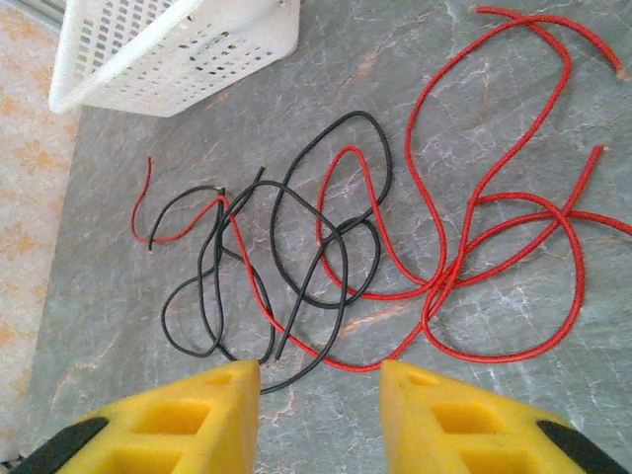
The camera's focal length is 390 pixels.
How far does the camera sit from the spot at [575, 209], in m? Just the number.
0.173
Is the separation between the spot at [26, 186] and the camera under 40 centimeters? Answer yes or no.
No
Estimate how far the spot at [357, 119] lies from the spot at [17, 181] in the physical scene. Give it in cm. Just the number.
61.7
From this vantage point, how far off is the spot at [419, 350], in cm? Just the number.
20.4
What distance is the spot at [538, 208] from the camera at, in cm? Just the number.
18.3
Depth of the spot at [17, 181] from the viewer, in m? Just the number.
0.610
